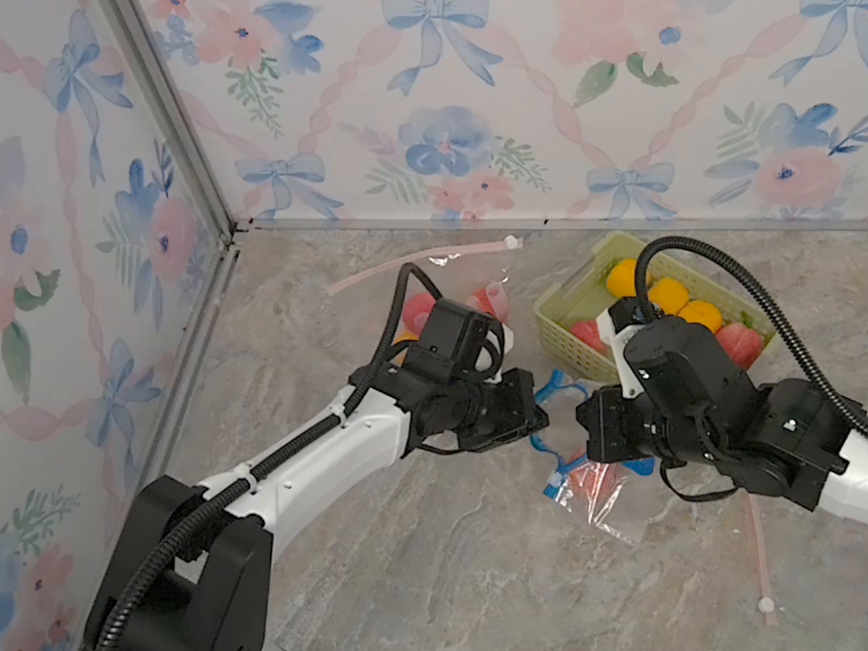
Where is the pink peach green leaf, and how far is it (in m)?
(597, 479), 0.756 m
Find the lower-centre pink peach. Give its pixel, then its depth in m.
(420, 306), 0.970 m
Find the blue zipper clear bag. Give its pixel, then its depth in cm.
(600, 494), 76.0 cm
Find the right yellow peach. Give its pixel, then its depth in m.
(701, 313), 1.041 m
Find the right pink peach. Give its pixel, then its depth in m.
(744, 346), 1.001 m
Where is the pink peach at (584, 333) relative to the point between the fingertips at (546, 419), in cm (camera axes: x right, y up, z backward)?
5.4, 9.5, -14.7
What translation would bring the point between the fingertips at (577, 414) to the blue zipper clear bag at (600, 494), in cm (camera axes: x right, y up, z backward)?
2.5, -8.4, -1.2
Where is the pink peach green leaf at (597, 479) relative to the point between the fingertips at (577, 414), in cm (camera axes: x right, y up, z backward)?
2.2, -6.8, -0.8
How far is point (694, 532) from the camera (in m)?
0.90
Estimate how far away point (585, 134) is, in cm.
113.2
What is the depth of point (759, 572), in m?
0.86
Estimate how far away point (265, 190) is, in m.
1.21
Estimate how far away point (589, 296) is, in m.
1.12
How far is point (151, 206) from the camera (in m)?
1.05
